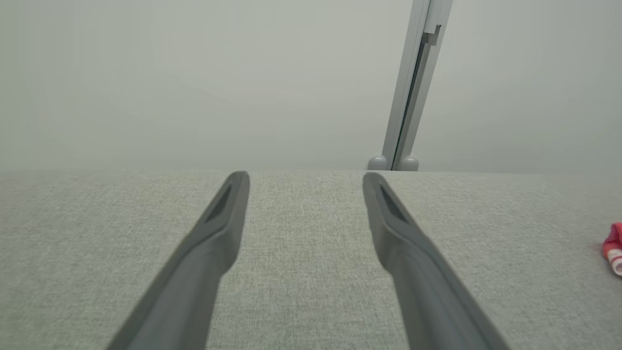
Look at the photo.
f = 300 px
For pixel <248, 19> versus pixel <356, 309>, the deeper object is pixel <248, 19>.
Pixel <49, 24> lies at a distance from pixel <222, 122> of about 0.320 meters.
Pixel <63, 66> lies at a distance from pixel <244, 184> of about 0.609 meters.
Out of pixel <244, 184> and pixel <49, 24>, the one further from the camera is pixel <49, 24>.
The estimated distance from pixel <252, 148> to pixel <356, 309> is 0.479 meters.
